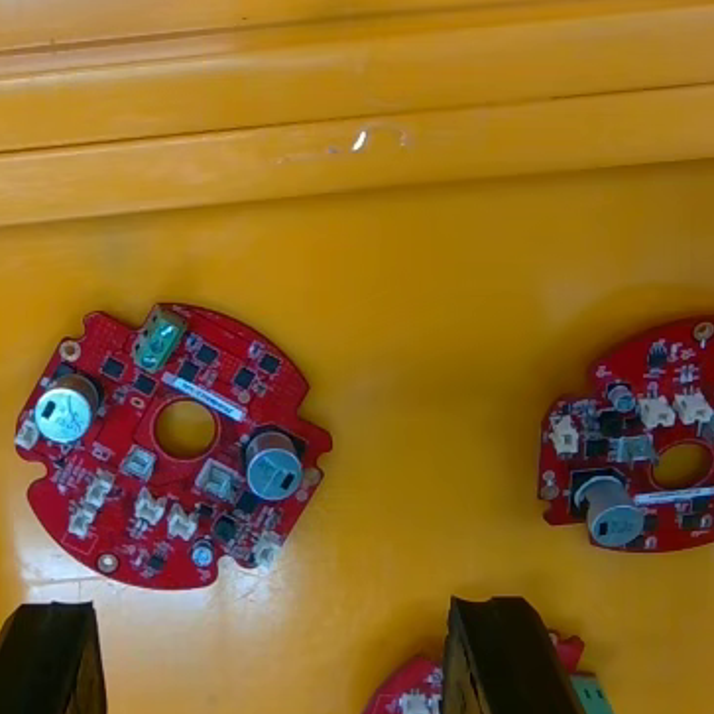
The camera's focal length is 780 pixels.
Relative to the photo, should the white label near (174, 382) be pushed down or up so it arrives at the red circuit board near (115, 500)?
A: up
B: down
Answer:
B
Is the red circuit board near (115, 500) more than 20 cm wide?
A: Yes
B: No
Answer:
B
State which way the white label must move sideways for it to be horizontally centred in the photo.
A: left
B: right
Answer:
B
